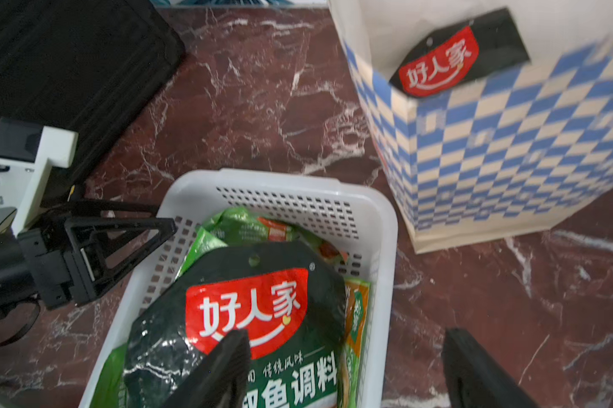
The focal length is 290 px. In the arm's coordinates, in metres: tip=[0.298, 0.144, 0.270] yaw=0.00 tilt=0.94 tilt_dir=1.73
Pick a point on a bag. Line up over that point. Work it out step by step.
Bag: pixel (584, 114)
Going straight down, the gripper lands at: (385, 336)
Gap right in the image ≈ 0.105 m
Gap up in the image ≈ 0.084 m
Image right, in the arm's axes = (cos(yaw), sin(yaw)) = (cos(0.00), sin(0.00)) = (1.000, 0.000)
Image up, in the arm's axes = (-sin(yaw), cos(yaw)) = (0.000, 1.000)
Move = gap right × image right + gap up × image up = 0.105 × (1.000, 0.000) + 0.084 × (0.000, 1.000) = (0.105, 0.084) m
New position = tip + move = (0.298, 0.144) + (0.105, 0.084) = (0.403, 0.228) m
Distance to move = √(0.105² + 0.084²) = 0.134 m
Lined up already (within 0.02 m)? 0.134 ≥ 0.02, so no
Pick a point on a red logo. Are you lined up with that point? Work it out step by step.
Red logo: pixel (262, 305)
Going straight down, the gripper lands at: (385, 336)
Gap right in the image ≈ -0.096 m
Gap up in the image ≈ 0.020 m
Image right, in the arm's axes = (cos(yaw), sin(yaw)) = (cos(0.00), sin(0.00)) = (1.000, 0.000)
Image up, in the arm's axes = (-sin(yaw), cos(yaw)) = (0.000, 1.000)
Move = gap right × image right + gap up × image up = -0.096 × (1.000, 0.000) + 0.020 × (0.000, 1.000) = (-0.096, 0.020) m
New position = tip + move = (0.298, 0.144) + (-0.096, 0.020) = (0.202, 0.164) m
Distance to move = √((-0.096)² + 0.020²) = 0.098 m
Lined up (within 0.02 m)? 0.098 ≥ 0.02, so no
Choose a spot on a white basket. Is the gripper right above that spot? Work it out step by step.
White basket: pixel (347, 213)
Going straight down, the gripper lands at: (385, 336)
Gap right in the image ≈ -0.037 m
Gap up in the image ≈ 0.109 m
Image right, in the arm's axes = (cos(yaw), sin(yaw)) = (cos(0.00), sin(0.00)) = (1.000, 0.000)
Image up, in the arm's axes = (-sin(yaw), cos(yaw)) = (0.000, 1.000)
Move = gap right × image right + gap up × image up = -0.037 × (1.000, 0.000) + 0.109 × (0.000, 1.000) = (-0.037, 0.109) m
New position = tip + move = (0.298, 0.144) + (-0.037, 0.109) = (0.261, 0.253) m
Distance to move = √((-0.037)² + 0.109²) = 0.115 m
Lined up (within 0.02 m)? 0.115 ≥ 0.02, so no
